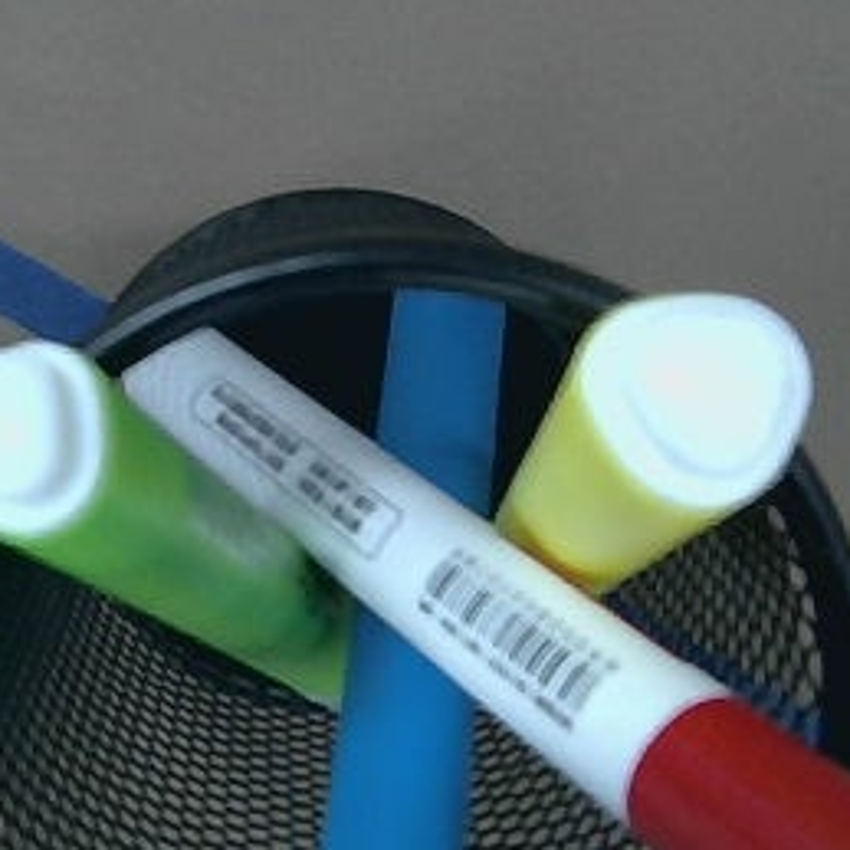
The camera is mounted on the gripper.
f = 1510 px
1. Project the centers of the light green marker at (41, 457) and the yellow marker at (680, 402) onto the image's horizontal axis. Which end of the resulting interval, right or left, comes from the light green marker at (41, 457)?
left
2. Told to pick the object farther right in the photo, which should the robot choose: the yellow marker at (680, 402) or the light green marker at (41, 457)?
the yellow marker
